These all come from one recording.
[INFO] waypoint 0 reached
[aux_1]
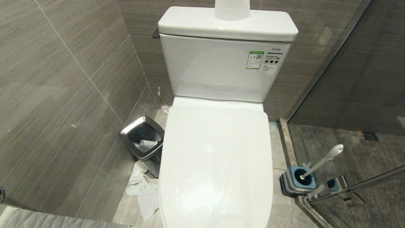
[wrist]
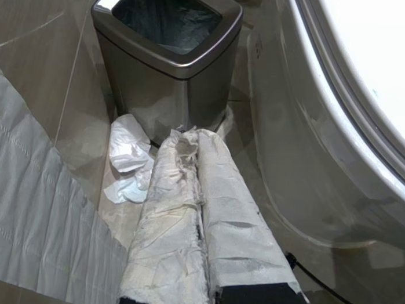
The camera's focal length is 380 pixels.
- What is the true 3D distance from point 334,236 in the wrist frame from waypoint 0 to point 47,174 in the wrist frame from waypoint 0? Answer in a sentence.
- A string stretched from point 334,236 in the wrist frame from waypoint 0 to point 47,174 in the wrist frame from waypoint 0 would measure 55.5 cm.
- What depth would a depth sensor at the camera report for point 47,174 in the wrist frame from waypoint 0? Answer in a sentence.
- Looking through the camera, point 47,174 in the wrist frame from waypoint 0 is about 26.2 cm away.
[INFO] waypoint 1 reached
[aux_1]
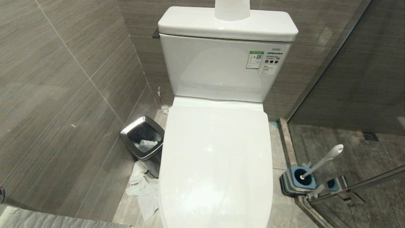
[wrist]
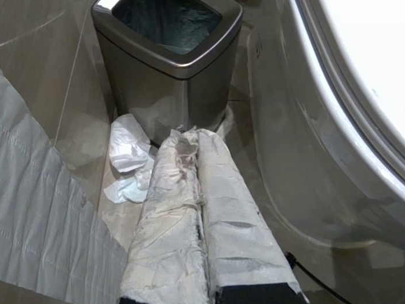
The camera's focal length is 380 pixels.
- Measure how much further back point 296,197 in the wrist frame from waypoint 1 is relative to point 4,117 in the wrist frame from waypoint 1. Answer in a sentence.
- From the camera, point 296,197 in the wrist frame from waypoint 1 is more distant than point 4,117 in the wrist frame from waypoint 1 by 46.0 cm.
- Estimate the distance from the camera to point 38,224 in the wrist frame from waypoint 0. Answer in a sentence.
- From where the picture was taken, point 38,224 in the wrist frame from waypoint 0 is about 24.9 cm away.
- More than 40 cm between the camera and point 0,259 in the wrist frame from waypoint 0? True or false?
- false
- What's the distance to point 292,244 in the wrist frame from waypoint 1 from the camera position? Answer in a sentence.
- From where the picture was taken, point 292,244 in the wrist frame from waypoint 1 is about 73.9 cm away.
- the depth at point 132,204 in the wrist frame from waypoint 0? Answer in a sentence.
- Looking through the camera, point 132,204 in the wrist frame from waypoint 0 is about 78.8 cm away.
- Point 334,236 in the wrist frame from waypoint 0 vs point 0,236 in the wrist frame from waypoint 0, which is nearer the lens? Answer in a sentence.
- Between point 334,236 in the wrist frame from waypoint 0 and point 0,236 in the wrist frame from waypoint 0, the one closer to the camera is point 0,236 in the wrist frame from waypoint 0.
